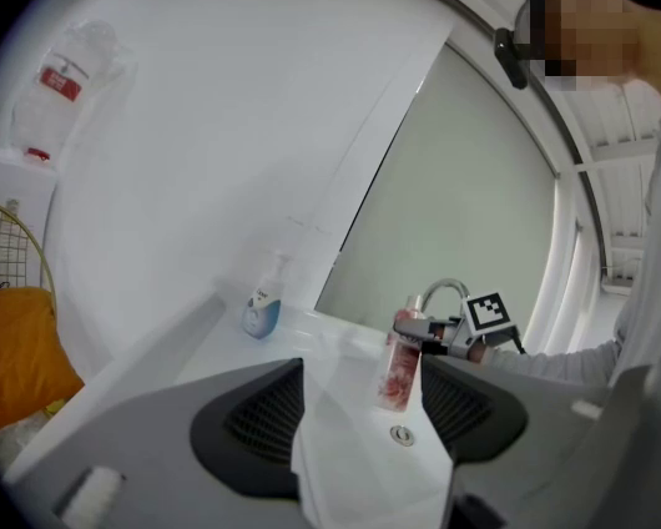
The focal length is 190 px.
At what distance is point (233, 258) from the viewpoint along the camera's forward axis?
430 mm

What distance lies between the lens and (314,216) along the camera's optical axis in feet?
1.490

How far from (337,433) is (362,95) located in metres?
0.848

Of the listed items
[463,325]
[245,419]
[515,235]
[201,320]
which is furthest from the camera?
[515,235]

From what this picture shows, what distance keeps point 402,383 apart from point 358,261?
434 millimetres

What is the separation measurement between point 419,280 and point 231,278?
2.114ft

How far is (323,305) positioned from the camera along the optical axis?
2.054ft

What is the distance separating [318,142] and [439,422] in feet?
1.786

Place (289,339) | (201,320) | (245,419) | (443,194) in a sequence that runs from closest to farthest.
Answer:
(245,419) < (201,320) < (289,339) < (443,194)

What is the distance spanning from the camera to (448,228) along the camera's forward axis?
697mm

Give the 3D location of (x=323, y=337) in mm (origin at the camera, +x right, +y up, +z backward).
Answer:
(-19, -176, -439)

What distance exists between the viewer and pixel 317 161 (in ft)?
1.454

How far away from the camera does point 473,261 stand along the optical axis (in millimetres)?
740

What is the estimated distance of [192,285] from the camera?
0.417 m

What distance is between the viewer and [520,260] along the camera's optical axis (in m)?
0.829

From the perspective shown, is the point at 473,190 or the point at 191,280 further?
the point at 473,190

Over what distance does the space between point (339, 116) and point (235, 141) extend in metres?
0.278

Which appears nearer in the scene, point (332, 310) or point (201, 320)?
point (201, 320)

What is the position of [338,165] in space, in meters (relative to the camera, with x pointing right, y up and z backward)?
(0.015, 0.254, -0.452)

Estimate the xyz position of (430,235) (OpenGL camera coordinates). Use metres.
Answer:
(0.401, 0.122, -0.684)

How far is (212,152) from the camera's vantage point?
15.74 inches

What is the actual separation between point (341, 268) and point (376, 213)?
0.230 metres
